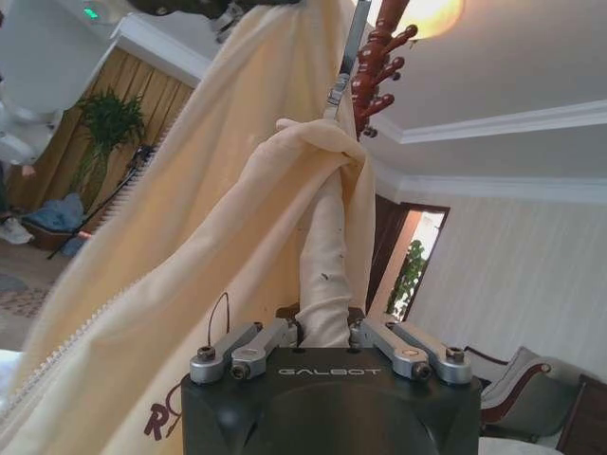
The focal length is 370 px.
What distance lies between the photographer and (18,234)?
278.0 centimetres

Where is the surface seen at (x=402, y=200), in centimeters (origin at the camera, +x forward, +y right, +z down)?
(553.7, 154.2, -45.5)

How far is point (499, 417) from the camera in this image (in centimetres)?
259.3

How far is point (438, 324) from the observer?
4.199m

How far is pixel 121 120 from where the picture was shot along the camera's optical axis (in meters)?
4.032

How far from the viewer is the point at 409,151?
173.98 inches

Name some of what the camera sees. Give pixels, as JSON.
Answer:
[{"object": "clothes hanger", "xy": [378, 57]}]

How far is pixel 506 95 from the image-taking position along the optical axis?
2.831 m

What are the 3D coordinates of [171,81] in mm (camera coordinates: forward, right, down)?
(4471, -1551, -1809)

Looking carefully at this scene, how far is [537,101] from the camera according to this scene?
9.064ft

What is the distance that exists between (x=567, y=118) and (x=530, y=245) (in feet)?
4.575

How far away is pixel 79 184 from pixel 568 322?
5083 millimetres

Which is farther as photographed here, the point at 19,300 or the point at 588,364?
the point at 588,364

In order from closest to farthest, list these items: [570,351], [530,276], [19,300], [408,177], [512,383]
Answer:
[19,300] → [512,383] → [570,351] → [530,276] → [408,177]

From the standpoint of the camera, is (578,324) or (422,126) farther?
(422,126)

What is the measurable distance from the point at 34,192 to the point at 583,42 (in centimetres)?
498.8

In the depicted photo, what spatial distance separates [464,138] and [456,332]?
202.8 centimetres

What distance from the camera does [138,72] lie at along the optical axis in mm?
4314
